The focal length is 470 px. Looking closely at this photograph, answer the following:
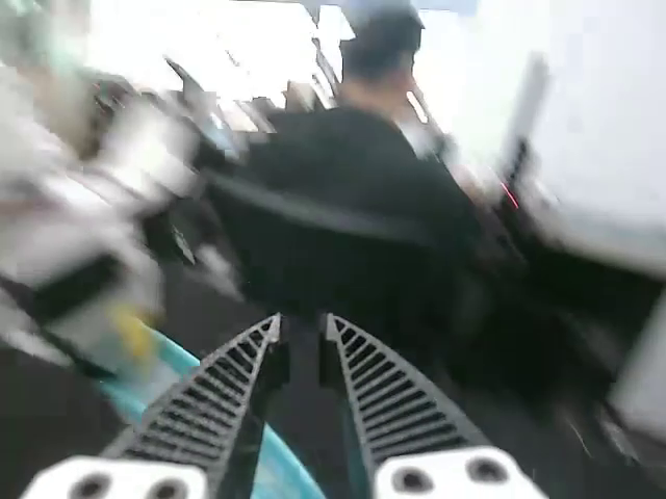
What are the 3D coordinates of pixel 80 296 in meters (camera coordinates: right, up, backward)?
(-0.107, -0.022, -0.207)

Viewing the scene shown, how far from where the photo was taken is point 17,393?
1.377ft

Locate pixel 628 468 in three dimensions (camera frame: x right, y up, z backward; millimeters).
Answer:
(266, -197, -415)

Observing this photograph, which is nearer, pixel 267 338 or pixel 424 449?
pixel 424 449

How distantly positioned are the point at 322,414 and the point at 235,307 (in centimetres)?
21.0

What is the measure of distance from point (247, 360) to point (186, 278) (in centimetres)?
58.1

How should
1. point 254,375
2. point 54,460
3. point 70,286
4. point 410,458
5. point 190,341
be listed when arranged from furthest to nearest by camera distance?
point 190,341, point 54,460, point 70,286, point 254,375, point 410,458

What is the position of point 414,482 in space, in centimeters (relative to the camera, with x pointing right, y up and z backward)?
(1.4, -3.7, -7.5)

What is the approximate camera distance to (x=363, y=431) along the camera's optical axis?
8.6 centimetres

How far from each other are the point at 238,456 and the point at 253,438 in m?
0.013

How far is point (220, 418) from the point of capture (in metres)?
0.089

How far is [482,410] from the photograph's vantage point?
0.470 meters

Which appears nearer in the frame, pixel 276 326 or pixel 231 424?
pixel 231 424

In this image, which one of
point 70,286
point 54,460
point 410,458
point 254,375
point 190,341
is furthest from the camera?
point 190,341

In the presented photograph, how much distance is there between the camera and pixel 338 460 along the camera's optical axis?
39.3 centimetres

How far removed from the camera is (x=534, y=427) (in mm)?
452

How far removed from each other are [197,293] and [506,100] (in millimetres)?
1647

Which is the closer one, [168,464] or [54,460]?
[168,464]

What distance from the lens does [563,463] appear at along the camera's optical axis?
16.29 inches

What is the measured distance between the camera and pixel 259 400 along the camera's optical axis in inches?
4.14

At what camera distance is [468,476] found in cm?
7.4

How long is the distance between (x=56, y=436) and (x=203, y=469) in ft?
1.250

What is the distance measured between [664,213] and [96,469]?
5.679 feet
